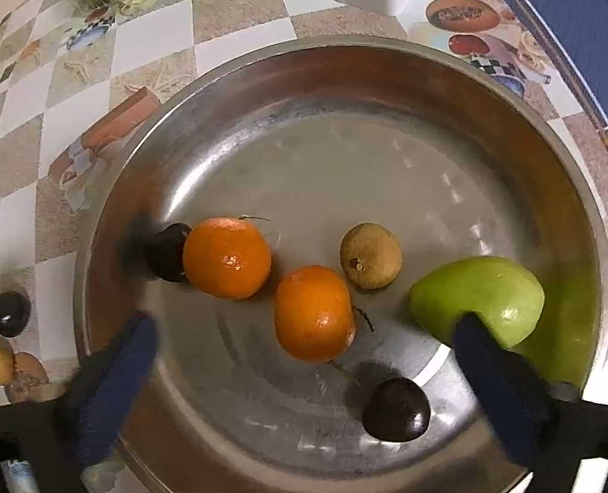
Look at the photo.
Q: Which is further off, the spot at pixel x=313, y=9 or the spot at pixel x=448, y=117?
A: The spot at pixel x=313, y=9.
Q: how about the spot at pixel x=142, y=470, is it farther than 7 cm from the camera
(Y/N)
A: Y.
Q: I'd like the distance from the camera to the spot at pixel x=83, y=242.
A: 15.0 cm.
